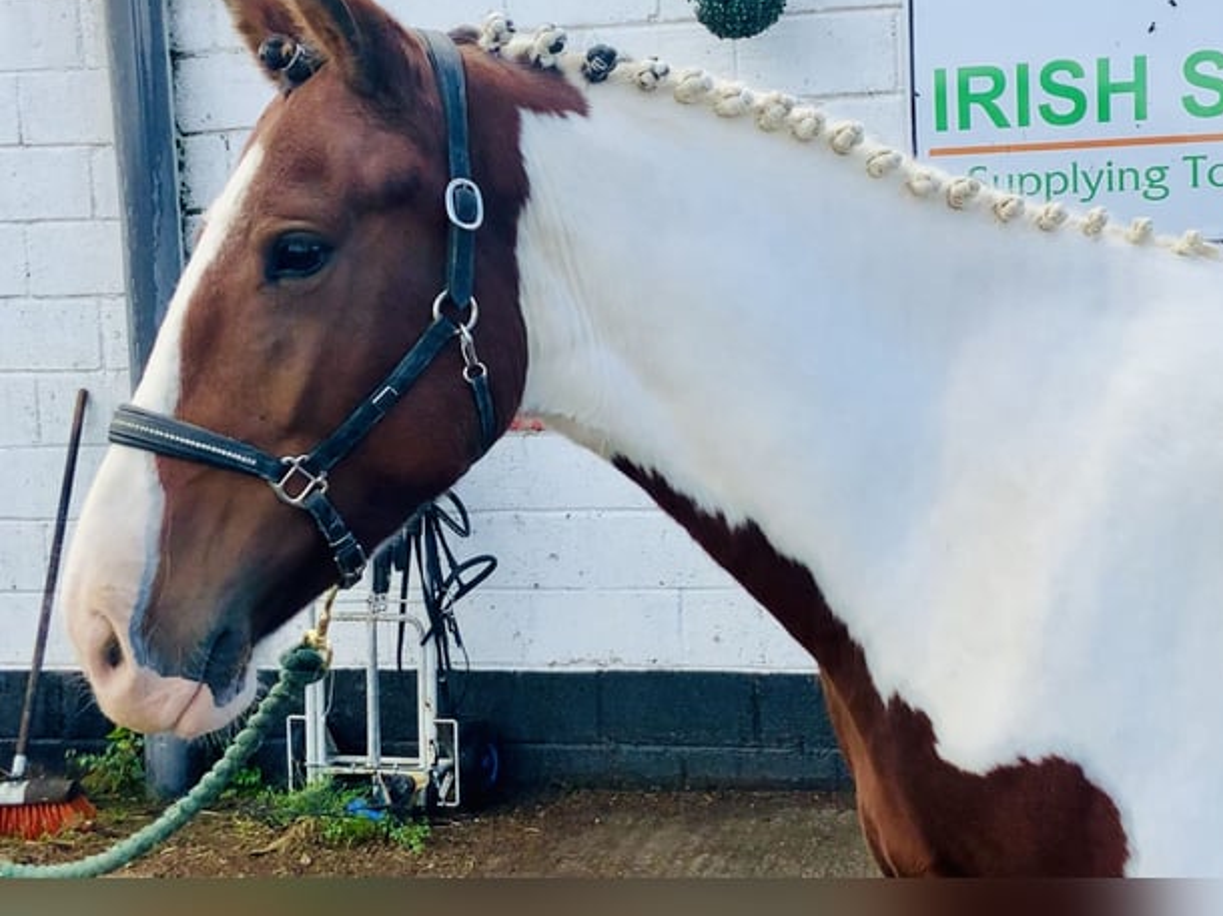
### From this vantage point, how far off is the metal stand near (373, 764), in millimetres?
That's 3816 millimetres.

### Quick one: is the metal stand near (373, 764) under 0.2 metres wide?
no

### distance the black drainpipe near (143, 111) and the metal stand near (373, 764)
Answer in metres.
About 1.746 metres.

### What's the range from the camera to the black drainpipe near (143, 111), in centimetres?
Estimated at 377.4 centimetres.

